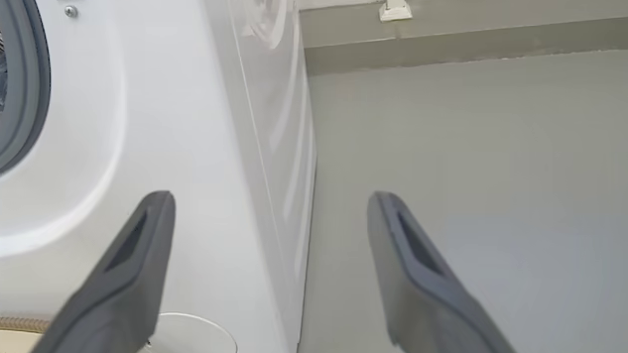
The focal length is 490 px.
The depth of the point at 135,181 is 37 centimetres.
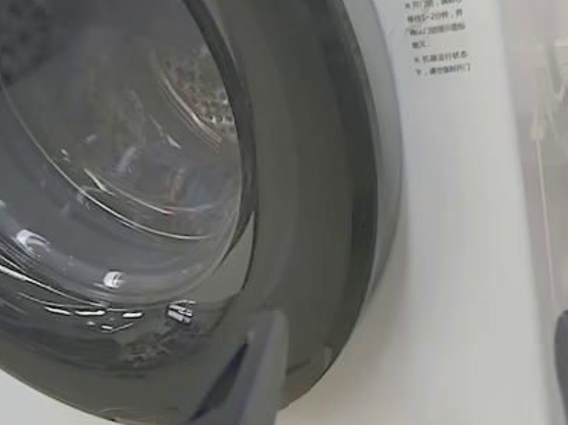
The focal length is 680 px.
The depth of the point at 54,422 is 65 centimetres.
